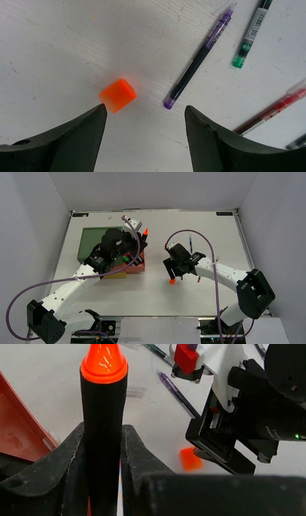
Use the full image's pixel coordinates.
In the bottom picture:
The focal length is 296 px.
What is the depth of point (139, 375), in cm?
45.7
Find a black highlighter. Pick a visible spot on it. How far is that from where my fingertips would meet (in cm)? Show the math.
Where the fingertips would meet: at (106, 430), depth ≈ 14.9 cm
Black highlighter: at (104, 402), depth ≈ 10.4 cm
Ahead = object depth − fingertip depth = 10.4 − 14.9 = -4.5 cm
Right of the fingertips ≈ 0.1 cm
Down from the fingertips ≈ -1.5 cm
Total distance = √(ahead² + right² + down²) = √((-4.5)² + 0.1² + (-1.5)²) = 4.7 cm
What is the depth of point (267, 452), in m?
0.279
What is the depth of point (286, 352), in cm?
17.4
